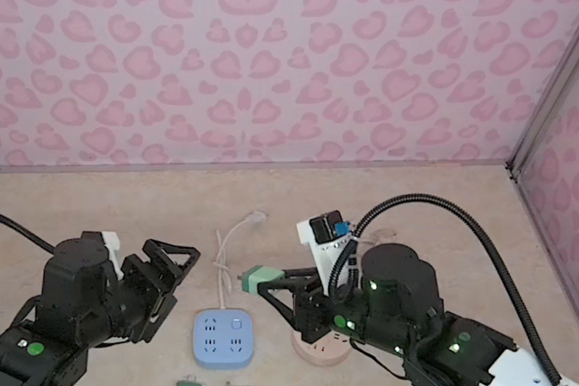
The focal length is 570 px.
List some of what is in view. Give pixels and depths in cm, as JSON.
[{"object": "blue square power strip", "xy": [225, 339], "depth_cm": 93.9}]
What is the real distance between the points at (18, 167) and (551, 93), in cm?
110.1
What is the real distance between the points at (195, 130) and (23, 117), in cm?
35.3
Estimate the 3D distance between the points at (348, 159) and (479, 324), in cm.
72.0
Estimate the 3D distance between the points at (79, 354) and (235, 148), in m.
0.74
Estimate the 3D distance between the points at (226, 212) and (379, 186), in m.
0.33
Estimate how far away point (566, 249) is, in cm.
112.3
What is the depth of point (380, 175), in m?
1.23
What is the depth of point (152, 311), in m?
0.69
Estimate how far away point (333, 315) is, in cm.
65.7
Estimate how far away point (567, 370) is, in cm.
93.6
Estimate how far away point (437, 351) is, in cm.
57.5
